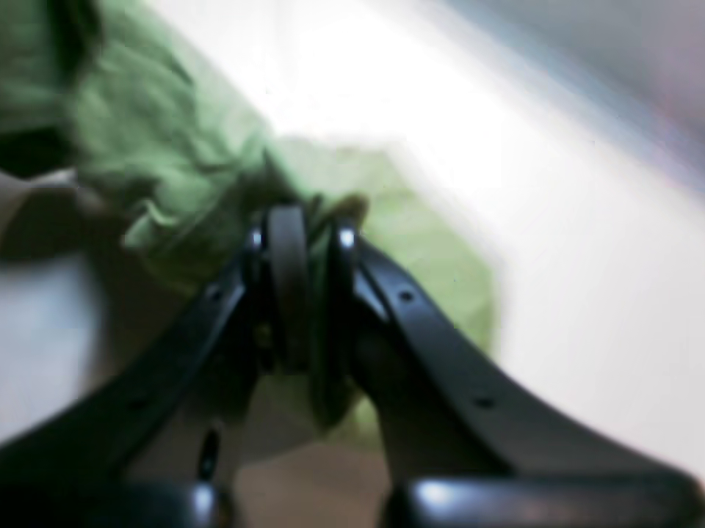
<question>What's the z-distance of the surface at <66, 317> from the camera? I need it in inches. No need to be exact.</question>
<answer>9 in</answer>
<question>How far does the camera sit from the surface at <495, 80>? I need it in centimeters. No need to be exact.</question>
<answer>49 cm</answer>
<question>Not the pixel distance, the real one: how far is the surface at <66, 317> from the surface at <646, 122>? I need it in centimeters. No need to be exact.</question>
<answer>65 cm</answer>
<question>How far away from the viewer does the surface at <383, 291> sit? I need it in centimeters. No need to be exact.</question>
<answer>8 cm</answer>
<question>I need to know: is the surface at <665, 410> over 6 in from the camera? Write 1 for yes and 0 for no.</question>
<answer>1</answer>
